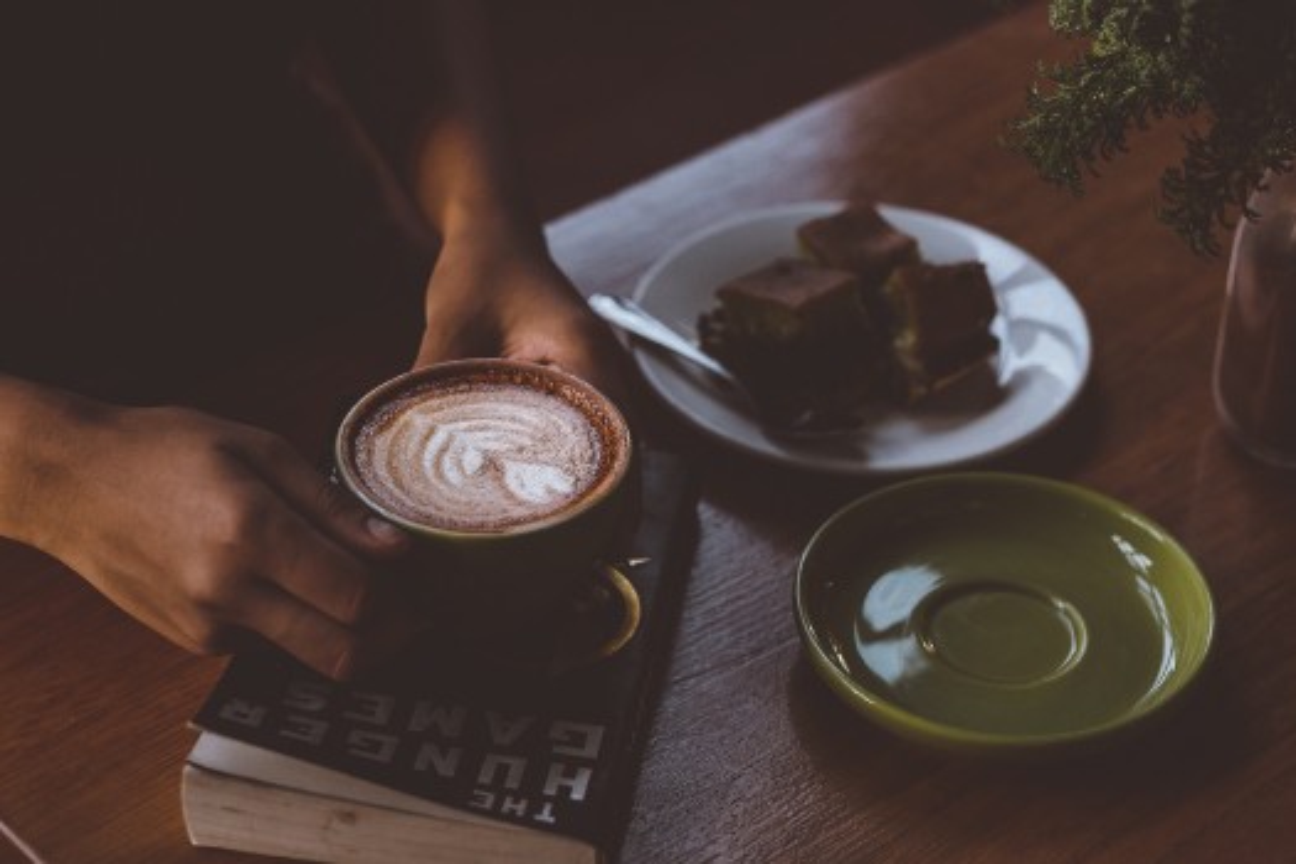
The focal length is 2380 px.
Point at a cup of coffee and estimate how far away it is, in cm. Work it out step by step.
Location: (492, 480)
Edges: (351, 411), (615, 541)
Size in pixels = sqrt((615 - 351)**2 + (541 - 411)**2) = 294 px
Real size ~ 9.6 cm
Distance = focal length * real size / size in pixels = 2380 * 9.6 / 294 = 77.7 cm
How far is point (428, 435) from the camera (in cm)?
78.7
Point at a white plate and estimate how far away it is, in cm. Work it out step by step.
Location: (887, 433)
Edges: (635, 294), (1084, 373)
Size in pixels = sqrt((1084 - 635)**2 + (373 - 294)**2) = 456 px
Real size ~ 18.3 cm
Distance = focal length * real size / size in pixels = 2380 * 18.3 / 456 = 95.5 cm
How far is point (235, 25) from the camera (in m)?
1.00
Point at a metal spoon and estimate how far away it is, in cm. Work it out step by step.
Location: (709, 364)
Edges: (593, 294), (852, 430)
Size in pixels = sqrt((852 - 593)**2 + (430 - 294)**2) = 293 px
Real size ~ 11.8 cm
Distance = focal length * real size / size in pixels = 2380 * 11.8 / 293 = 95.8 cm
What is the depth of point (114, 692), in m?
0.81
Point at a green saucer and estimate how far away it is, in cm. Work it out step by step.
Location: (1003, 613)
Edges: (796, 593), (1210, 628)
Size in pixels = sqrt((1210 - 796)**2 + (628 - 593)**2) = 415 px
Real size ~ 14.5 cm
Distance = focal length * real size / size in pixels = 2380 * 14.5 / 415 = 83.2 cm
